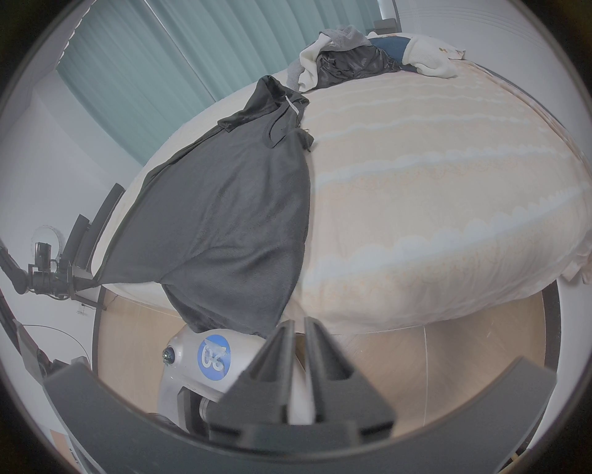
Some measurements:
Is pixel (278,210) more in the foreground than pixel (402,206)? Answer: no
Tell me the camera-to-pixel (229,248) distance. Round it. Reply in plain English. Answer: Measured from the camera, pixel (229,248) is 13 centimetres away.
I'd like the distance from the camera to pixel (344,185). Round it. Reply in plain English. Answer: The depth of pixel (344,185) is 13 centimetres.
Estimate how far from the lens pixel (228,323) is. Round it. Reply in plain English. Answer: From the viewpoint of this photo, pixel (228,323) is 14 centimetres away.
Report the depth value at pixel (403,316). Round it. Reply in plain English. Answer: In camera coordinates, pixel (403,316) has a depth of 11 centimetres.
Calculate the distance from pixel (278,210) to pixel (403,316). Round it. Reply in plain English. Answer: Pixel (278,210) and pixel (403,316) are 13 centimetres apart.
